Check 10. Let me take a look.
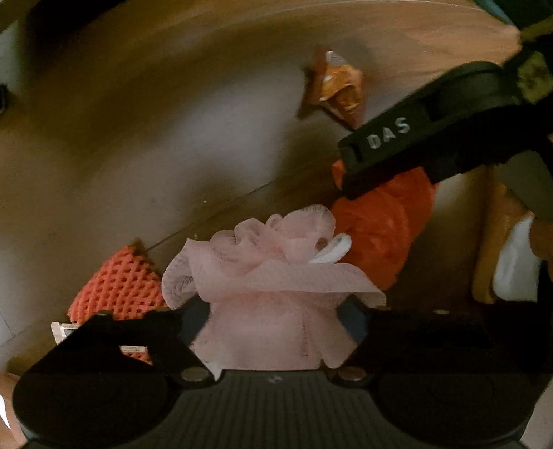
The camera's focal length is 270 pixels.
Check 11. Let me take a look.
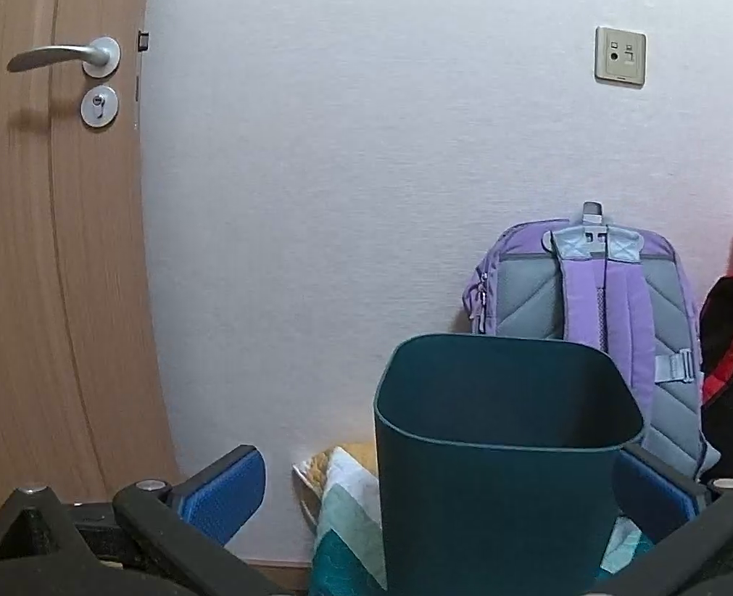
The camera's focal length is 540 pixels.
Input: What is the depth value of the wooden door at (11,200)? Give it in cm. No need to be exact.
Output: 62
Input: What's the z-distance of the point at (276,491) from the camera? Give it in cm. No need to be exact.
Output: 95
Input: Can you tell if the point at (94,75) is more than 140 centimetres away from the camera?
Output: no
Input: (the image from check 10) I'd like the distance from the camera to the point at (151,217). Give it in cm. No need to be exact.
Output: 19
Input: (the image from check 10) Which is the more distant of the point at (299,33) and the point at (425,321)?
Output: point at (299,33)
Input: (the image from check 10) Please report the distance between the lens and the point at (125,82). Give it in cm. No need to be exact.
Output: 17
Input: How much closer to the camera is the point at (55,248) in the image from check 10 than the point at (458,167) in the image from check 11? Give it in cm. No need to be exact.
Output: 60
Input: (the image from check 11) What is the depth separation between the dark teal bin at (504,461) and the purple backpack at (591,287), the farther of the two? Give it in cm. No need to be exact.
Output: 32
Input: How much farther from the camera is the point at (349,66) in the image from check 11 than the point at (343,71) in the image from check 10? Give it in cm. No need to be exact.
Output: 56
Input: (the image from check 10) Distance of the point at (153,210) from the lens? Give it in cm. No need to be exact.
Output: 19
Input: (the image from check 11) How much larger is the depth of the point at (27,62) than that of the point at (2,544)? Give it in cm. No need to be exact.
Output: 45
